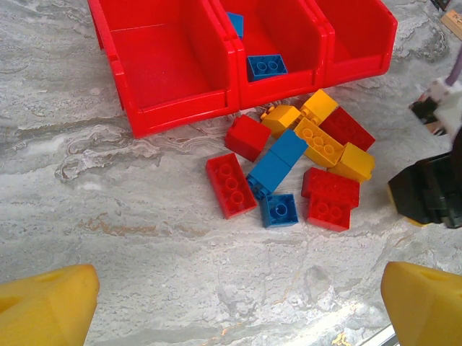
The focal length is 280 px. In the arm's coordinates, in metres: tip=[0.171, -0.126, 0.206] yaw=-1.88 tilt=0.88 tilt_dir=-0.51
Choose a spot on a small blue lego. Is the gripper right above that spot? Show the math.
Small blue lego: pixel (240, 21)
Spot straight below the gripper: (192, 289)
Offset right in the image ~ 0.040 m
Offset up in the image ~ 0.322 m
Image right, in the arm's axes = (cos(yaw), sin(yaw)) = (cos(-1.88), sin(-1.88)) = (-0.304, -0.953)
Image up, in the arm's axes = (-sin(yaw), cos(yaw)) = (0.953, -0.304)
Move = offset right * image right + offset up * image up = 0.040 * (-0.304, -0.953) + 0.322 * (0.953, -0.304) = (0.295, -0.136) m
Goal = tip + move = (0.171, -0.126) + (0.295, -0.136) = (0.466, -0.262) m
Length of the move = sqrt(0.295**2 + (-0.136)**2) = 0.325 m
Lined up (within 0.02 m)? 0.325 >= 0.02, so no
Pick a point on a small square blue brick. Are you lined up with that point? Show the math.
Small square blue brick: pixel (289, 147)
Spot straight below the gripper: (192, 289)
Offset right in the image ~ 0.098 m
Offset up in the image ~ 0.148 m
Image right, in the arm's axes = (cos(yaw), sin(yaw)) = (cos(-1.88), sin(-1.88)) = (-0.304, -0.953)
Image up, in the arm's axes = (-sin(yaw), cos(yaw)) = (0.953, -0.304)
Move = offset right * image right + offset up * image up = 0.098 * (-0.304, -0.953) + 0.148 * (0.953, -0.304) = (0.111, -0.138) m
Goal = tip + move = (0.171, -0.126) + (0.111, -0.138) = (0.282, -0.264) m
Length of the move = sqrt(0.111**2 + (-0.138)**2) = 0.177 m
Lined up (within 0.02 m)? 0.177 >= 0.02, so no
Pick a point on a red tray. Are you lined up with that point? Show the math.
Red tray: pixel (177, 54)
Spot straight below the gripper: (192, 289)
Offset right in the image ~ -0.036 m
Offset up in the image ~ 0.281 m
Image right, in the arm's axes = (cos(yaw), sin(yaw)) = (cos(-1.88), sin(-1.88)) = (-0.304, -0.953)
Image up, in the arm's axes = (-sin(yaw), cos(yaw)) = (0.953, -0.304)
Move = offset right * image right + offset up * image up = -0.036 * (-0.304, -0.953) + 0.281 * (0.953, -0.304) = (0.279, -0.051) m
Goal = tip + move = (0.171, -0.126) + (0.279, -0.051) = (0.450, -0.177) m
Length of the move = sqrt(0.279**2 + (-0.051)**2) = 0.284 m
Lined up (within 0.02 m)? 0.284 >= 0.02, so no
